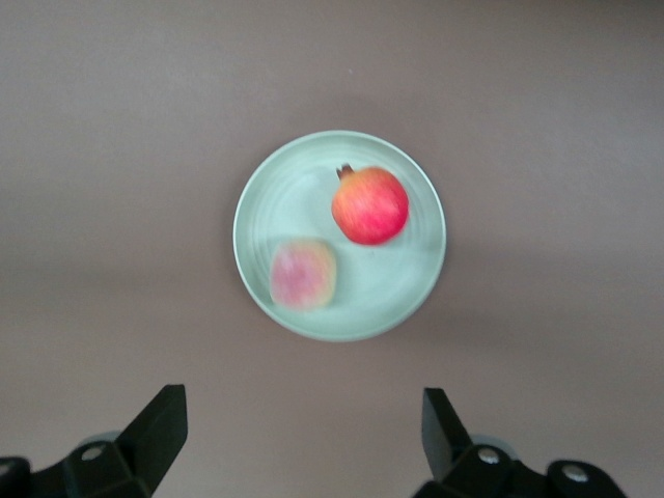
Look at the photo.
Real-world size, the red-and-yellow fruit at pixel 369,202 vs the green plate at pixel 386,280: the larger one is the green plate.
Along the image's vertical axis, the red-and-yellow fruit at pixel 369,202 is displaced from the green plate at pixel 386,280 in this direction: up.
